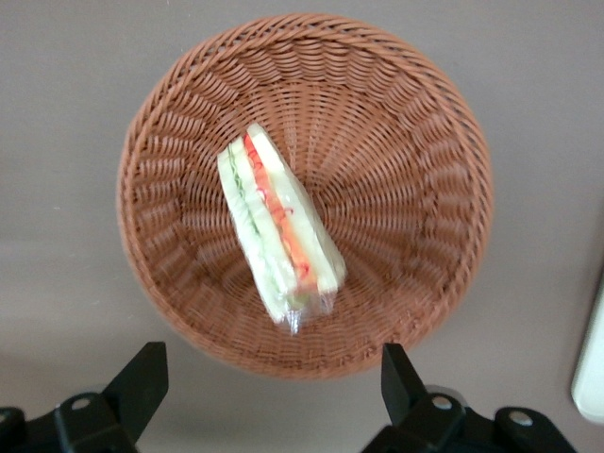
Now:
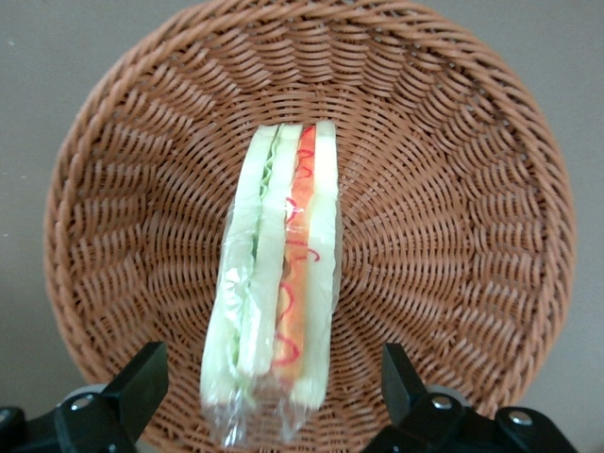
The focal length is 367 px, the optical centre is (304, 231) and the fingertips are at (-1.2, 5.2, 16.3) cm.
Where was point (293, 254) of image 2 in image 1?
[278, 217]
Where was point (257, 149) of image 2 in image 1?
[224, 170]
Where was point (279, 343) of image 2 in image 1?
[296, 270]
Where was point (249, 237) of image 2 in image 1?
[249, 224]
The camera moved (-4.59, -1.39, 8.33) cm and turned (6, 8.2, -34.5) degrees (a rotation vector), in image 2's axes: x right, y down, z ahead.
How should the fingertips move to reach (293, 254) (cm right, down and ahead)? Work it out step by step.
In image 1: (278, 217)
Lens distortion: small
Corrected for the turn = (278, 217) rotated by (-6, -8.2, 34.5) degrees = (229, 225)
Disparity in x = 229 - 293 = -64 px
Pixels from centre = 229 - 304 = -75 px
Depth = (focal length * move right - pixels from centre * move ahead) / disparity = (367 * (-4.59) - (-75) * 8.33) / (-64) = (-1684.53 - (-624.75)) / (-64) = -1059.78 / (-64) = 16.6 cm
Right of the camera = (x - centre x) * depth / focal length = (293 - 304) * 16.6 / 367 = -0.5 cm
Down from the camera = (y - centre y) * depth / focal length = (254 - 231) * 16.6 / 367 = 1.0 cm
From the fingertips = (right, down, depth) - fingertips = (-0.5, 1.0, 16.6) - (-1.2, 5.2, 16.3) = (0.7, -4.2, 0.3) cm
Is that point where the fingertips would close? no
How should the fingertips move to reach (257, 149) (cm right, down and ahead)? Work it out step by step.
In image 1: (224, 170)
Lens distortion: small
Corrected for the turn = (224, 170) rotated by (-6, -8.2, 34.5) degrees = (211, 155)
Disparity in x = 211 - 257 = -46 px
Pixels from centre = 211 - 304 = -93 px
Depth = (focal length * move right - pixels from centre * move ahead) / disparity = (367 * (-4.59) - (-93) * 8.33) / (-46) = (-1684.53 - (-774.69)) / (-46) = -909.84 / (-46) = 19.8 cm
Right of the camera = (x - centre x) * depth / focal length = (257 - 304) * 19.8 / 367 = -2.5 cm
Down from the camera = (y - centre y) * depth / focal length = (149 - 231) * 19.8 / 367 = -4.4 cm
From the fingertips = (right, down, depth) - fingertips = (-2.5, -4.4, 19.8) - (-1.2, 5.2, 16.3) = (-1.3, -9.6, 3.5) cm
Is that point where the fingertips would close? no
